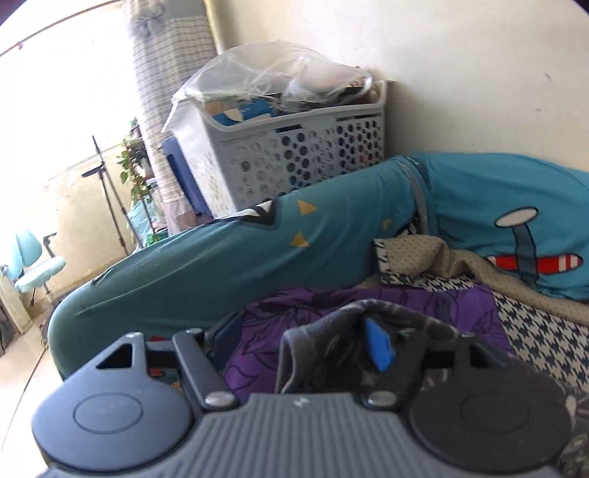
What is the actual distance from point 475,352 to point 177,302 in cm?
25.1

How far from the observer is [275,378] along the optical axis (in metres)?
0.184

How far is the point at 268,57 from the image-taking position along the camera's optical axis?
1.126 ft

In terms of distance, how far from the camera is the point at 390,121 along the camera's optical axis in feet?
1.734

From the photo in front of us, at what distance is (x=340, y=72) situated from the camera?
0.367 meters

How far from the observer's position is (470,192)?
1.168ft

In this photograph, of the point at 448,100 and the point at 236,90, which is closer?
the point at 236,90

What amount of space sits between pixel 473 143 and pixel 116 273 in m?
0.567

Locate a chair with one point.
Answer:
(42, 273)

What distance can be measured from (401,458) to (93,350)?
280 millimetres

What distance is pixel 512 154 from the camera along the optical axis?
0.310 m

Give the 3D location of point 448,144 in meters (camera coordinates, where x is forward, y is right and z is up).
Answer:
(0.441, 0.282, 0.209)

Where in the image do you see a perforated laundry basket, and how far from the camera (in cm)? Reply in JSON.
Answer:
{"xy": [294, 154], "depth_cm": 40.6}

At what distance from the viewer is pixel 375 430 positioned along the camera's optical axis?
49 millimetres

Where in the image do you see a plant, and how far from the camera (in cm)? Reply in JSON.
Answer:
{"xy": [136, 165], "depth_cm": 120.1}

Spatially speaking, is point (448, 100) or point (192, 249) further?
point (448, 100)

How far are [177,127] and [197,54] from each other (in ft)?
2.253

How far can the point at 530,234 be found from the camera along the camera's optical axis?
11.26 inches

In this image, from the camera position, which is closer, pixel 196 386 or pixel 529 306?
pixel 196 386

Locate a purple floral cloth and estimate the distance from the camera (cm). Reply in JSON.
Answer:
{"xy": [417, 298], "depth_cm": 24.6}

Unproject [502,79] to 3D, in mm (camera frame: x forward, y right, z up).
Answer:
(288, 331, 287)
